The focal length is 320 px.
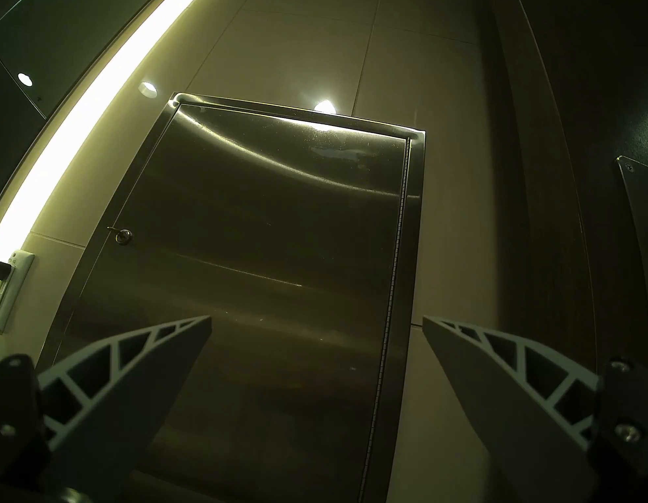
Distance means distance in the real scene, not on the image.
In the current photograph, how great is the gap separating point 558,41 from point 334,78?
0.379 m

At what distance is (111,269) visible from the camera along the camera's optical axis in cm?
39.1

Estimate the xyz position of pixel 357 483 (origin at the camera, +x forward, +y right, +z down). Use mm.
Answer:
(311, 35, 239)

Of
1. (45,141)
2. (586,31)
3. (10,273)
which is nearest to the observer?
(586,31)

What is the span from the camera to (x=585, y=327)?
153 millimetres

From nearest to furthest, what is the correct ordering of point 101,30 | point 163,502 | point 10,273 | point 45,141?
1. point 163,502
2. point 10,273
3. point 45,141
4. point 101,30

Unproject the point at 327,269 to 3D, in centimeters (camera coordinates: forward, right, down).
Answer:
(40.0, 0.4, 2.3)

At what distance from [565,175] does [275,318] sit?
0.310 meters

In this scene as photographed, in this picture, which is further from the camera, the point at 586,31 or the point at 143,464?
the point at 143,464

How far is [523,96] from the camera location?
24.8cm

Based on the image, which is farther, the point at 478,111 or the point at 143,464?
the point at 478,111

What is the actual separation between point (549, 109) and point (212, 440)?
0.431m

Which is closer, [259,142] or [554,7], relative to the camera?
[554,7]

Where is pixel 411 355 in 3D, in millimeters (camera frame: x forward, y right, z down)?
(367, 101, 121)

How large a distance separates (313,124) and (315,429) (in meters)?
0.420

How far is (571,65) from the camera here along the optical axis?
0.224 m

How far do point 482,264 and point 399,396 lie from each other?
0.201 m

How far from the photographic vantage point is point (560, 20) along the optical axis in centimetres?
25.4

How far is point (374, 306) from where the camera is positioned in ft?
1.258

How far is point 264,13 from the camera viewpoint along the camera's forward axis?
0.623 metres

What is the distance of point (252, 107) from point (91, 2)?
35.5 centimetres

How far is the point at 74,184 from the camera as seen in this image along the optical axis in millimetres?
447

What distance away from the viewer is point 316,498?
0.304 metres
